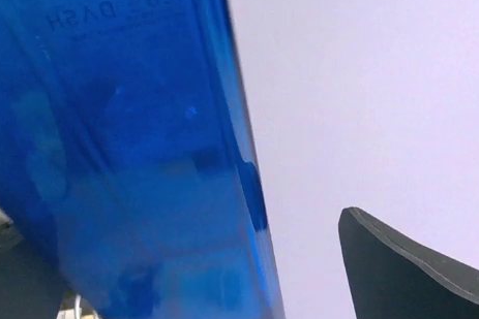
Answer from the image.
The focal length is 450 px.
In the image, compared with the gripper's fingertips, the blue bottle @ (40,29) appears higher.
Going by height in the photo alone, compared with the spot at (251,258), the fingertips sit higher.
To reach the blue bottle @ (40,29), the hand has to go left.
